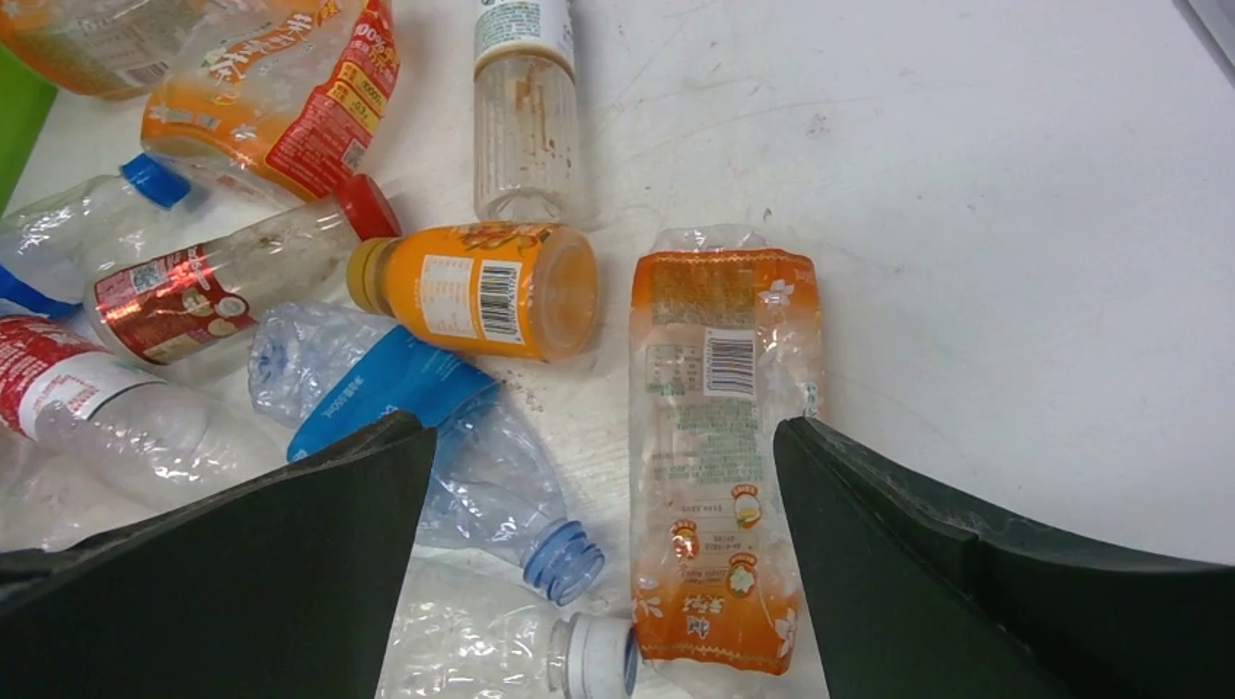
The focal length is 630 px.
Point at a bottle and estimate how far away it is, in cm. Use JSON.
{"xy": [174, 305], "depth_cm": 30.2}
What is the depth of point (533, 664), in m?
0.249
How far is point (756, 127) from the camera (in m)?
0.331
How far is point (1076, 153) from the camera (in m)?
0.297
